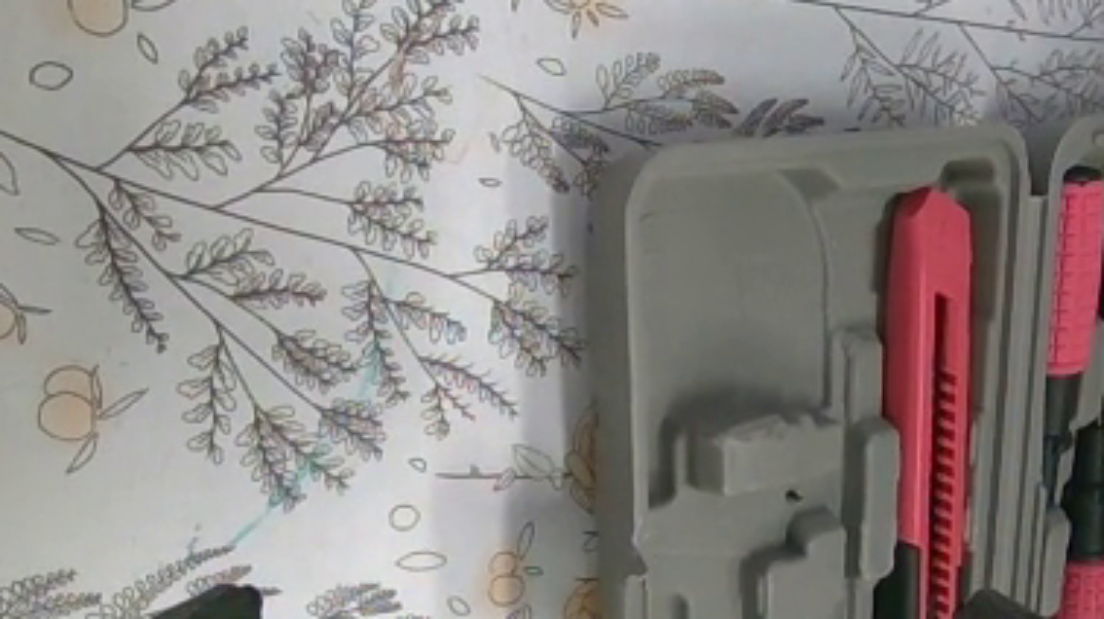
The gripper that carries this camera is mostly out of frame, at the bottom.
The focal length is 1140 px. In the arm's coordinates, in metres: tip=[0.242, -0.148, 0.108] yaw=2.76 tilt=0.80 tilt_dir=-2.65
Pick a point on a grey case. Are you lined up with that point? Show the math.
Grey case: pixel (743, 252)
Going straight down, the gripper lands at: (331, 438)
Offset right in the image ≈ 0.099 m
Offset up in the image ≈ 0.032 m
Image right, in the arm's axes = (cos(yaw), sin(yaw)) = (cos(2.76), sin(2.76)) = (-0.928, 0.372)
Image up, in the arm's axes = (-sin(yaw), cos(yaw)) = (-0.372, -0.928)
Move = offset right * image right + offset up * image up = 0.099 * (-0.928, 0.372) + 0.032 * (-0.372, -0.928) = (-0.104, 0.007) m
New position = tip + move = (0.242, -0.148) + (-0.104, 0.007) = (0.138, -0.141) m
Distance to move = sqrt((-0.104)^2 + 0.007^2) = 0.104 m
Lined up (within 0.02 m)? 0.104 >= 0.02, so no
